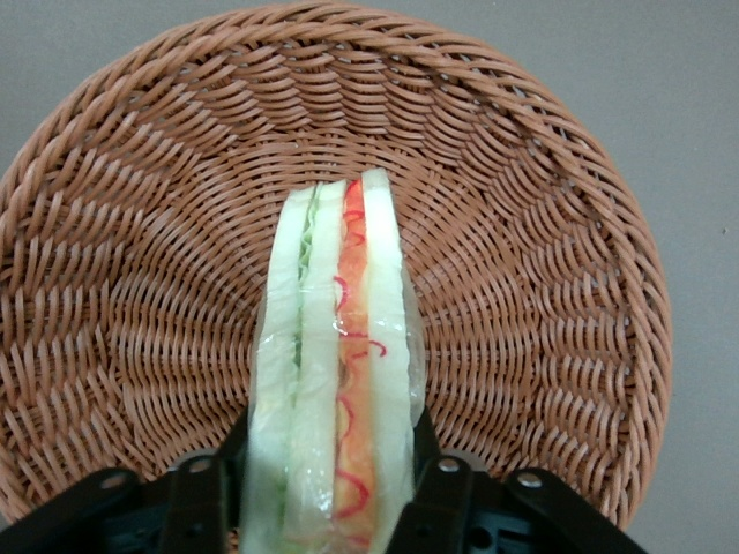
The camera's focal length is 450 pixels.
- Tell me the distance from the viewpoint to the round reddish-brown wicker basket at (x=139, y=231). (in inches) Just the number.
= 8.8
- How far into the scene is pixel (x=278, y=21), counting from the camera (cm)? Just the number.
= 17.1
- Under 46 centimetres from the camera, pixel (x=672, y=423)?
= Yep
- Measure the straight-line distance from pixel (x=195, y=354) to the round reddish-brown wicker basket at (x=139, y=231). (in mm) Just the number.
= 68
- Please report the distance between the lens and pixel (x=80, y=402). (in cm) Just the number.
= 21.9
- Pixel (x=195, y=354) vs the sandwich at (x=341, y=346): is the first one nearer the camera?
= Nope
